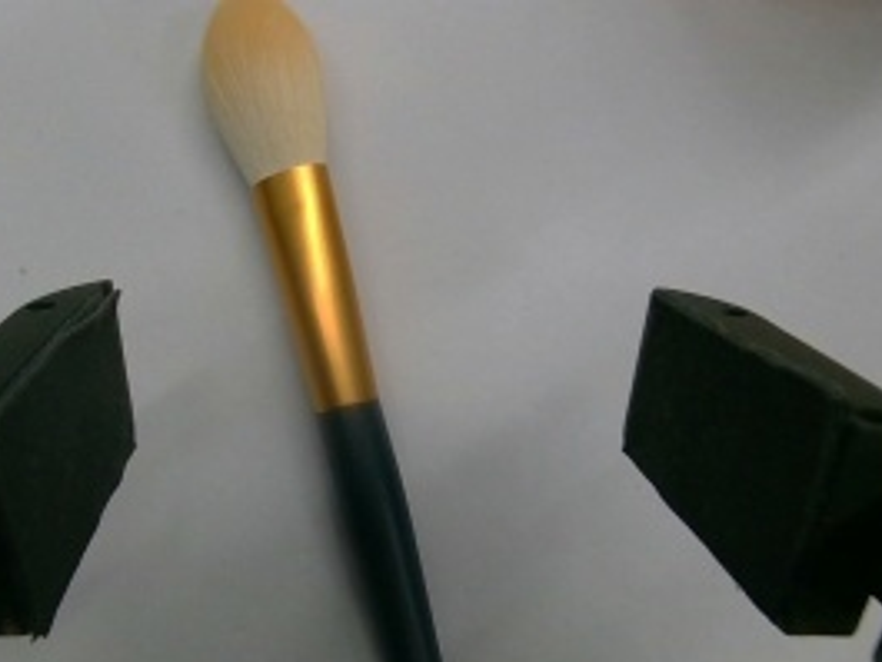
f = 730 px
What's the actual width across the gold ferrule?
Somewhere near 0.5 inches.
Need the gold ferrule's length.
1.8 inches, roughly.
Estimate the camera's range to the makeup brush.
I'd estimate 5.4 inches.
